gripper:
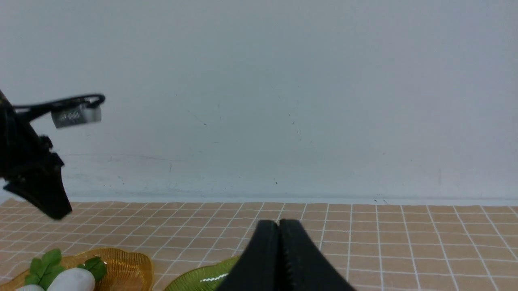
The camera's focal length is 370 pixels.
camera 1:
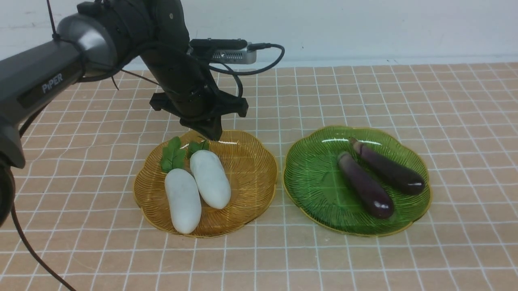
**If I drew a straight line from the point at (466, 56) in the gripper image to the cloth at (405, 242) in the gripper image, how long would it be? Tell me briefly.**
About 35 cm, straight-line.

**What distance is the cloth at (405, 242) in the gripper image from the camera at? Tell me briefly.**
It's 64 cm away.

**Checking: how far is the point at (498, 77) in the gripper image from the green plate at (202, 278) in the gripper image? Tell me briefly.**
Close to 62 cm.

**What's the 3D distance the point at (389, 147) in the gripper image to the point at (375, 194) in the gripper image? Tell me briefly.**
12 cm

